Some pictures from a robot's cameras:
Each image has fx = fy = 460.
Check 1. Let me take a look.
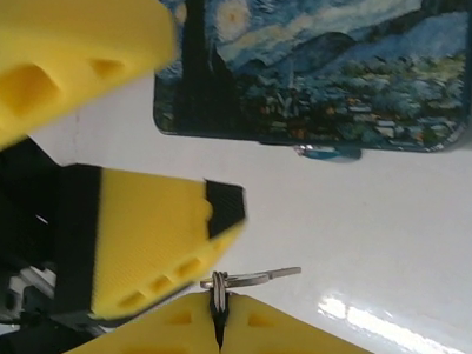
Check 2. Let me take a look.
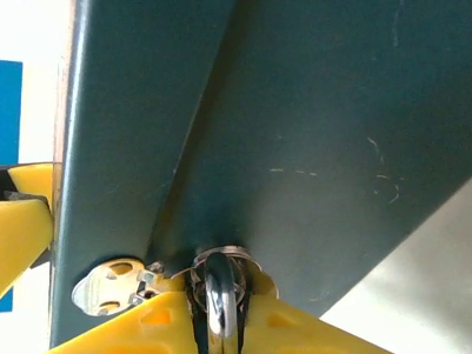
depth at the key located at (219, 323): 3.0 inches.
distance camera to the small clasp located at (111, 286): 3.4 inches.
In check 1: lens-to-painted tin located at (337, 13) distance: 7.5 inches.
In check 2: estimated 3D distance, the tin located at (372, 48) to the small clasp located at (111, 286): 2.5 inches.
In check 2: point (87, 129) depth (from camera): 2.2 inches.
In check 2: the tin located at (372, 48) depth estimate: 2.2 inches.
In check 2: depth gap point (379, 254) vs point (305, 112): 1.8 inches.
